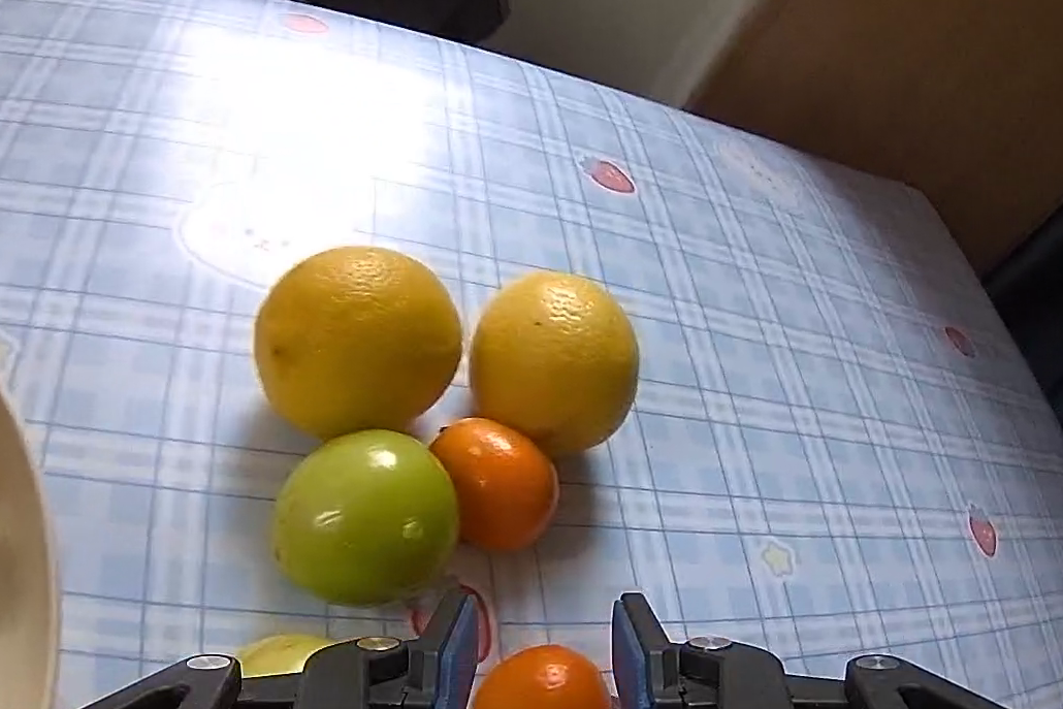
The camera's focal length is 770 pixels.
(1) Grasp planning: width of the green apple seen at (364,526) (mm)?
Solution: 45mm
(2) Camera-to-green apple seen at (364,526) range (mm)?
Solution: 176mm
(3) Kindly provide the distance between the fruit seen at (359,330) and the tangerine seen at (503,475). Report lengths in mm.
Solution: 56mm
